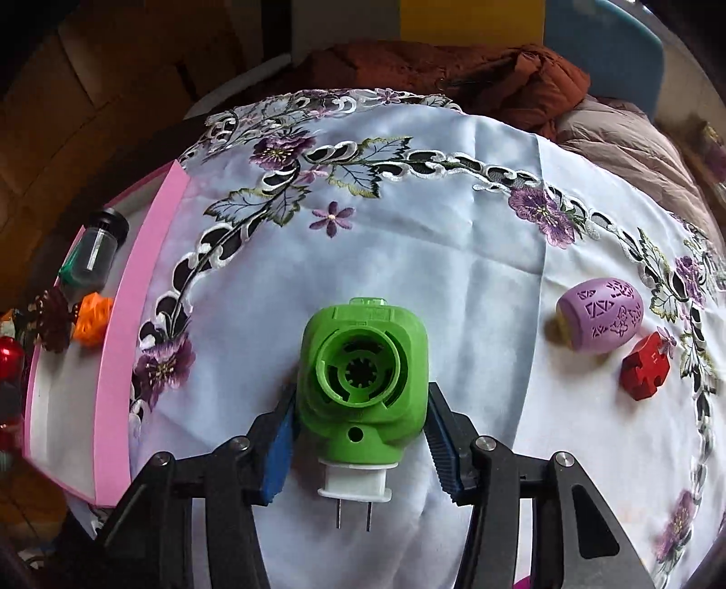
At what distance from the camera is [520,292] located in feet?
0.457

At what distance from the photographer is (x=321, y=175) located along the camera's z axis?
0.629ft

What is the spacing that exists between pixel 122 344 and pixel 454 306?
0.204 meters

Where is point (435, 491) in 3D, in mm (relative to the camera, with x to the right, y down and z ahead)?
(33, 77, 103)

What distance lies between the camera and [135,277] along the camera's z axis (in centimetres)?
15.0

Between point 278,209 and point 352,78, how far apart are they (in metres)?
0.416

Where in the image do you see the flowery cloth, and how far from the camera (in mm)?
(454,227), 160 mm

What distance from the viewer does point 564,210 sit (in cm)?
16.4

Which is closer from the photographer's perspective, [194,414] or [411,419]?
[411,419]

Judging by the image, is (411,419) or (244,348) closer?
(411,419)

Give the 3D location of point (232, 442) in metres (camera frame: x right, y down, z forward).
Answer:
(-0.041, 0.040, 0.076)

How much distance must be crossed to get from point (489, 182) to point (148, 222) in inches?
10.48

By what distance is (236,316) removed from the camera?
0.481 feet

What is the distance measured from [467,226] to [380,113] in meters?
0.180

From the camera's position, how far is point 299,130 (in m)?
0.234

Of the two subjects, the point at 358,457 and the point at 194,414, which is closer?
the point at 358,457

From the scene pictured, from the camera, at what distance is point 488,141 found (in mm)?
203

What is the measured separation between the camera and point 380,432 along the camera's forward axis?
87 mm
